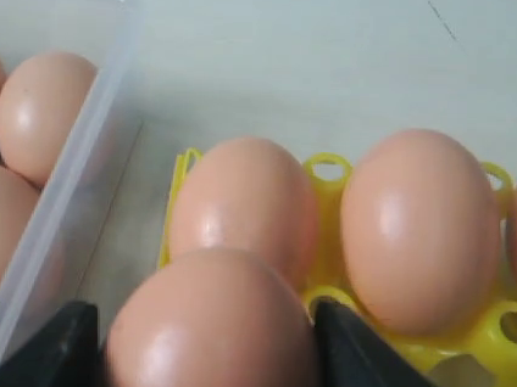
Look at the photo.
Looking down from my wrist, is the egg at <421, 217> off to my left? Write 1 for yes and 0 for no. 0
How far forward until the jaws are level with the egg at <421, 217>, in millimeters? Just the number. 32
